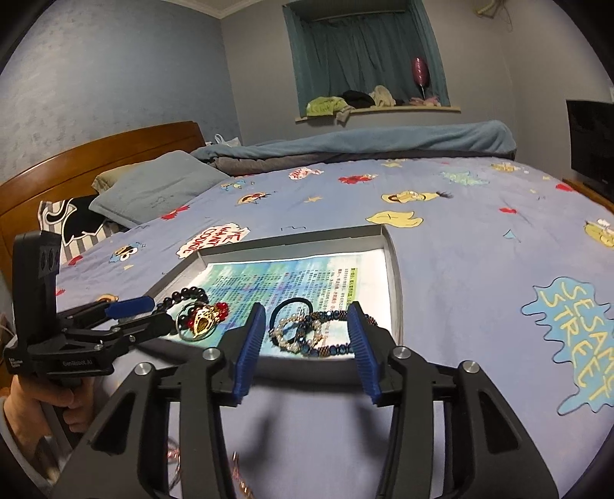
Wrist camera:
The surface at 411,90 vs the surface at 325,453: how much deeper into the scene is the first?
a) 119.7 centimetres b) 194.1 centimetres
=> b)
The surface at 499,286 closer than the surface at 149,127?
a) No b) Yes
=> b)
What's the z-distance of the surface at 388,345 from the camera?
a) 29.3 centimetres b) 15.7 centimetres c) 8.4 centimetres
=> c)
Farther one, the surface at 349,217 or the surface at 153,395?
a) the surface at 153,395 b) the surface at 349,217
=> b)
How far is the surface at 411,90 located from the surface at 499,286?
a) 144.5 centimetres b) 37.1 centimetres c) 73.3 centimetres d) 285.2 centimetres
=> d)
